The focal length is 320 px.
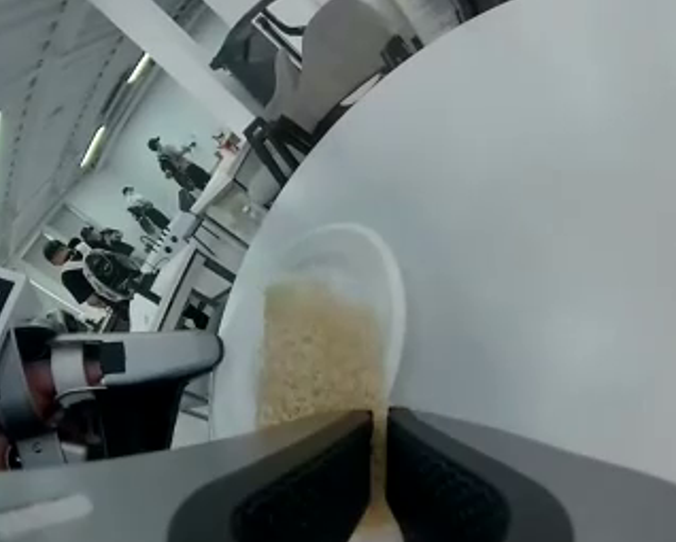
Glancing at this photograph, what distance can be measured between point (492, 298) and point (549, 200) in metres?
0.06

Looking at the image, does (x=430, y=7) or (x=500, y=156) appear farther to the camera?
(x=430, y=7)

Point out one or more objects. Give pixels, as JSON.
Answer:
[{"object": "plate", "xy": [362, 266]}, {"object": "sponge", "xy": [313, 351]}]

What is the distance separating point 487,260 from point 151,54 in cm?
291.4

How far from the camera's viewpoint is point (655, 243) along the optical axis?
0.09m

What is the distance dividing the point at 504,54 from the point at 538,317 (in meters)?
0.23

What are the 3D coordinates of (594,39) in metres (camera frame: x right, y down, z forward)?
(0.176, -0.164, 0.151)

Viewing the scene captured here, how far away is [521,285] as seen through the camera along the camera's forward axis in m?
0.14

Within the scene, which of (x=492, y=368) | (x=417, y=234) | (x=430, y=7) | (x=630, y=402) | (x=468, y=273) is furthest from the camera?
(x=430, y=7)

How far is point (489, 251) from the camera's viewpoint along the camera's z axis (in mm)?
156

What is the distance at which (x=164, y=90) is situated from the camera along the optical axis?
4371 mm

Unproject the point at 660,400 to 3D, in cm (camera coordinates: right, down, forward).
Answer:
(10.4, 4.5, 7.2)

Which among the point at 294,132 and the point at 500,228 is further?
the point at 294,132

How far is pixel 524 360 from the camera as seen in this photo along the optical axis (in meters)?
0.12

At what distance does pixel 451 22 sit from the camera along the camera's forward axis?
6.717 feet

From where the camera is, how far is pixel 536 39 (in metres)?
0.19

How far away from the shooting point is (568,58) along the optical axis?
0.539 feet

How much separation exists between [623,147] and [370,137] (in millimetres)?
223
